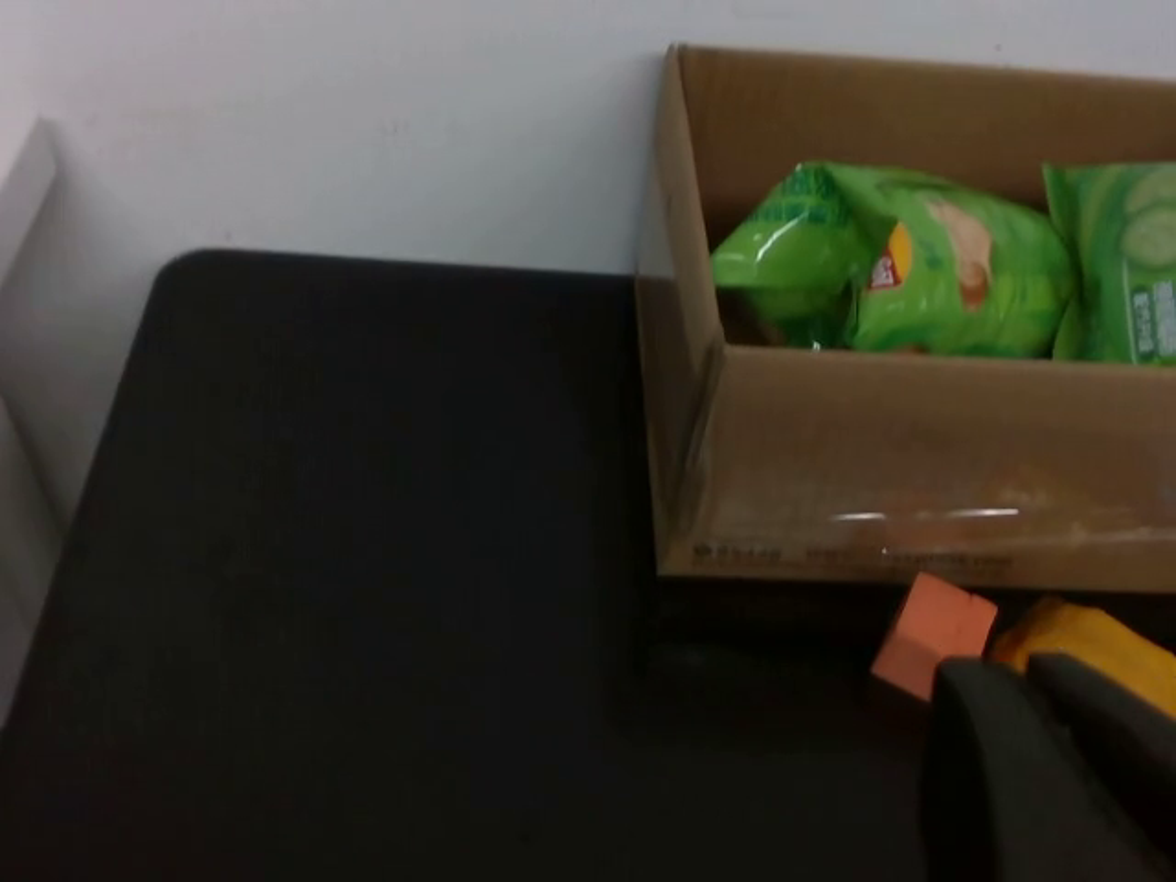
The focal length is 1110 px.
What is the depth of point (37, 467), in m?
0.767
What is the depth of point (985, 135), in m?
0.584
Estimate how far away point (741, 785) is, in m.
0.459
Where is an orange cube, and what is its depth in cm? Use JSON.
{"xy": [941, 623], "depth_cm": 48.2}
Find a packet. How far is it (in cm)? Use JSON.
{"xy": [1112, 212], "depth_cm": 49.7}
